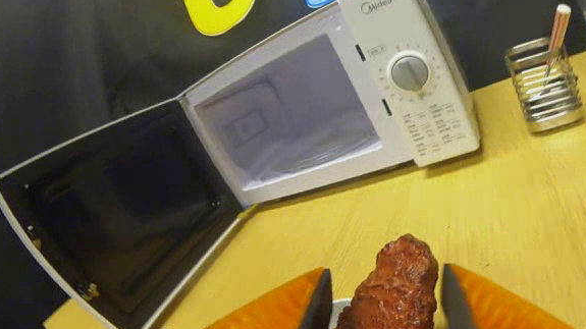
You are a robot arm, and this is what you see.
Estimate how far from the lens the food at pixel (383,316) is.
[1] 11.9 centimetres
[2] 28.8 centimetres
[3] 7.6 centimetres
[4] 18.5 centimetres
[1]

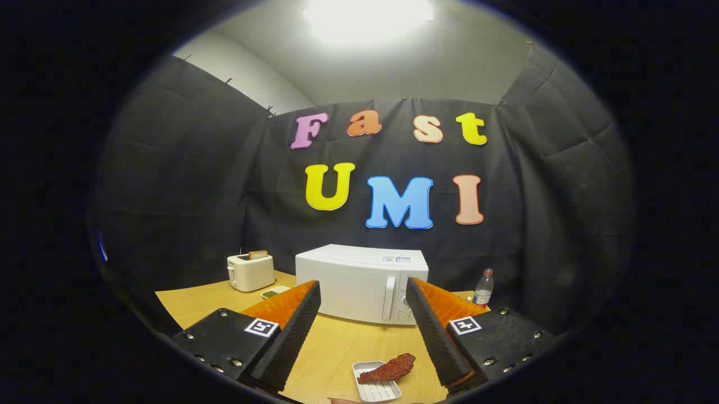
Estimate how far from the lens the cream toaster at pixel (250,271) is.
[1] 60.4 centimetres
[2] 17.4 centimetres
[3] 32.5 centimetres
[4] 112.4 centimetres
[1]

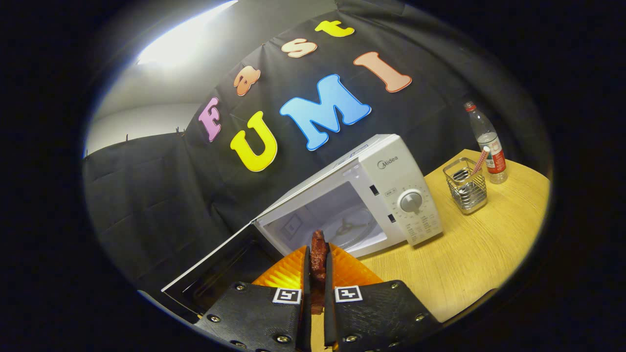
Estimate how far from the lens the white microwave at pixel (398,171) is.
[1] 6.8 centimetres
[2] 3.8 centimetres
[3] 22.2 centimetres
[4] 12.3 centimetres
[3]

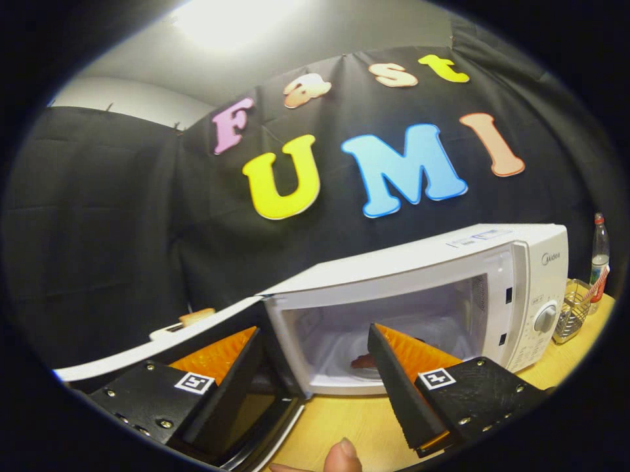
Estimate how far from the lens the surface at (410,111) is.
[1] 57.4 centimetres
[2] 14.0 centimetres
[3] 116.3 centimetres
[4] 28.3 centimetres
[1]

